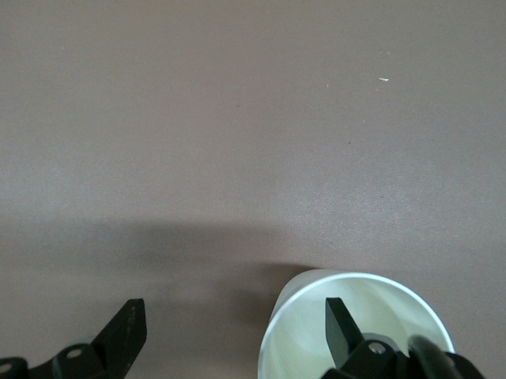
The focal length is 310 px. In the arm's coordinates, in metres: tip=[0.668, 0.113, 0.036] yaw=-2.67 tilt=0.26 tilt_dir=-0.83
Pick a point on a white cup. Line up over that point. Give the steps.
White cup: pixel (385, 308)
Going straight down, the gripper lands at: (242, 288)
Gap right in the image ≈ 0.089 m
Gap up in the image ≈ -0.011 m
Image right, in the arm's axes = (cos(yaw), sin(yaw)) = (cos(-2.67), sin(-2.67)) = (-0.891, -0.454)
Image up, in the arm's axes = (-sin(yaw), cos(yaw)) = (0.454, -0.891)
Move = gap right · image right + gap up · image up = 0.089 · (-0.891, -0.454) + (-0.011) · (0.454, -0.891) = (-0.084, -0.031) m
Target = tip + move = (0.668, 0.113) + (-0.084, -0.031) = (0.584, 0.082) m
Distance to move = √((-0.084)² + (-0.031)²) = 0.090 m
Lined up to begin with (within 0.02 m)? 0.090 ≥ 0.02, so no
